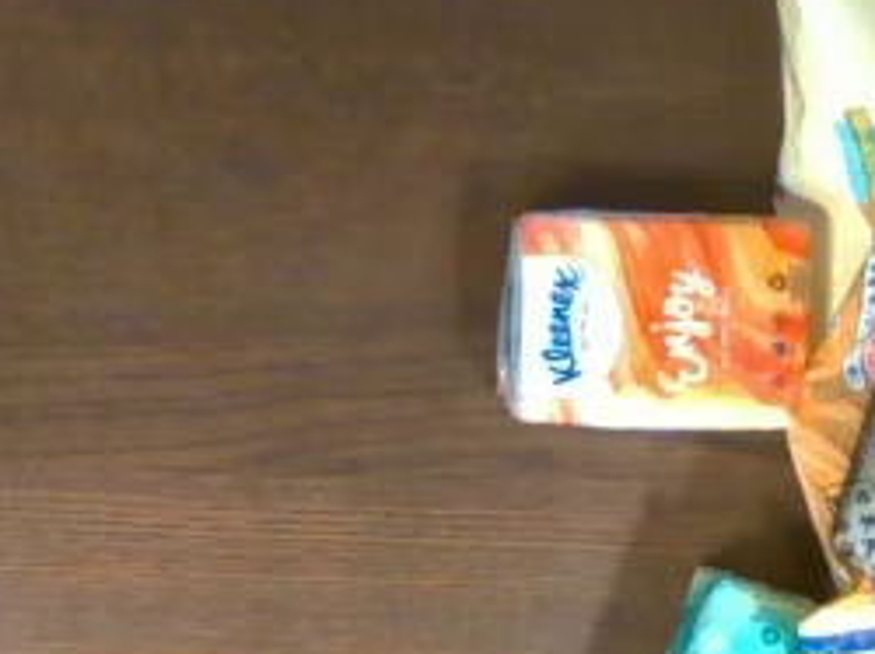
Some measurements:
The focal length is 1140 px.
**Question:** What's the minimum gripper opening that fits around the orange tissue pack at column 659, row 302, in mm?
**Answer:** 54

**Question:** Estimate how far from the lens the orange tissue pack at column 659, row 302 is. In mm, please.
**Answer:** 289

